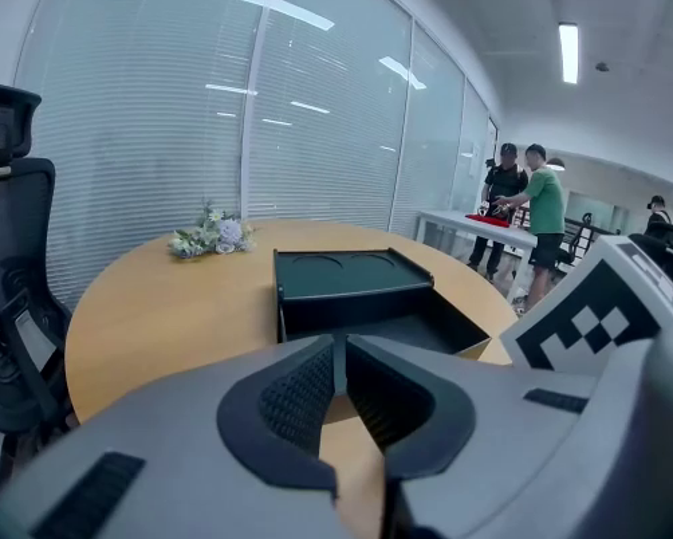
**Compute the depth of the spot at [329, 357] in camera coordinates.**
105 mm

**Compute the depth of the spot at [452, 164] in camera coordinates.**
1908 mm

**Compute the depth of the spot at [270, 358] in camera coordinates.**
84 mm

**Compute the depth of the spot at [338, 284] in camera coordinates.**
288 mm

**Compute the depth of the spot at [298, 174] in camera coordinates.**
965 mm

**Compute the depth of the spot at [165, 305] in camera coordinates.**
287 mm

